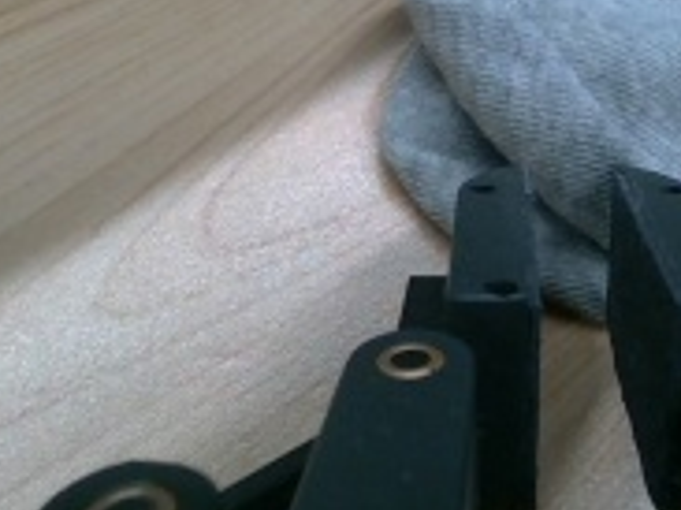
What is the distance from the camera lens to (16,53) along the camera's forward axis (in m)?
0.125

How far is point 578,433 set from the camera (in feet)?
0.338

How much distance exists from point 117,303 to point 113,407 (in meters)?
0.013

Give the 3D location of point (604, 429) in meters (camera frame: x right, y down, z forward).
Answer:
(0.034, 0.023, 0.103)

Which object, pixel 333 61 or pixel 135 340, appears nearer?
pixel 135 340

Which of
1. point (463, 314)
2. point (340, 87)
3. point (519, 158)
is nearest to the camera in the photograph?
point (463, 314)

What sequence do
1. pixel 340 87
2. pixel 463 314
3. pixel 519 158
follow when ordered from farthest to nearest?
pixel 340 87 > pixel 519 158 > pixel 463 314

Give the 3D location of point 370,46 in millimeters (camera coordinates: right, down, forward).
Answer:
(5, -34, 131)

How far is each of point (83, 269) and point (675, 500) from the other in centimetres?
7.7

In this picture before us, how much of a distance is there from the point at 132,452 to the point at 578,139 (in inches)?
2.55

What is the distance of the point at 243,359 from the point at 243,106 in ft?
0.130

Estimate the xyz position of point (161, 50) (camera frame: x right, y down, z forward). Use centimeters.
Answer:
(-2.6, -3.1, 12.8)

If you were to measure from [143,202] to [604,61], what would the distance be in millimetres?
65

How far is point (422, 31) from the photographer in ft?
0.367

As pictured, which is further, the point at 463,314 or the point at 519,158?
the point at 519,158

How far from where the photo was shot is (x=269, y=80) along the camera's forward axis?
127mm

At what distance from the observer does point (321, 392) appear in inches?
4.14

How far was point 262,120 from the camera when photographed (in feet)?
0.404

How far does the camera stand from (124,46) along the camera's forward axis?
0.418 feet

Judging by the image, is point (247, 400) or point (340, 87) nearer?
point (247, 400)

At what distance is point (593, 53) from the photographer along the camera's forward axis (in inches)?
4.09

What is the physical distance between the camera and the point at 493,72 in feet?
0.338

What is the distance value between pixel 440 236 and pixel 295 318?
0.074 feet
